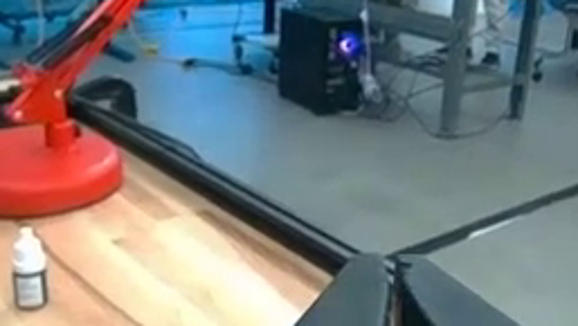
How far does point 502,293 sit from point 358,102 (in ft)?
5.697

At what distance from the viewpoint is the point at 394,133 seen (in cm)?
304.8

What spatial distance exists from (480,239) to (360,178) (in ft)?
1.769

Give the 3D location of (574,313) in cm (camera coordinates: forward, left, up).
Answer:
(181.6, -73.0, -38.4)

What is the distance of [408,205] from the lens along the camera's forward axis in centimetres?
238.9

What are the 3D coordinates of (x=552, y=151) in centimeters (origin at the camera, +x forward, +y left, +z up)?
(296.5, -109.1, 4.7)

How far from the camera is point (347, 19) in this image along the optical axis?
3.324 meters

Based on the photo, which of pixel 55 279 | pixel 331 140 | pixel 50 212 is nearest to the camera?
pixel 55 279

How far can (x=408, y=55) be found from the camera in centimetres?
362.9

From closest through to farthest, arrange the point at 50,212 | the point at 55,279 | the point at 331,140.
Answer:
the point at 55,279, the point at 50,212, the point at 331,140

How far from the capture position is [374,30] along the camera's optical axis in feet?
11.410

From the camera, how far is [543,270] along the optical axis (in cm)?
202.2

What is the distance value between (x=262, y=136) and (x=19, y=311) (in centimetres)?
253.6

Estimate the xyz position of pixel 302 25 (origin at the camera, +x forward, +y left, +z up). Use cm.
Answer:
(339.8, -6.9, 63.2)

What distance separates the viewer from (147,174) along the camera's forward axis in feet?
2.138

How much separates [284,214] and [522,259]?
1677mm

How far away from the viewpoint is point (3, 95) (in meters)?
0.776

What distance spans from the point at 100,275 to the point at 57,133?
18.3 cm

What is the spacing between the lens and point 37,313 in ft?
1.447

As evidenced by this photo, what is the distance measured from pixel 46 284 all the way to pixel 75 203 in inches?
5.18

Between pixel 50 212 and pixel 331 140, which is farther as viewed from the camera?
pixel 331 140

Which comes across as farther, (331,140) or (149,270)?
(331,140)
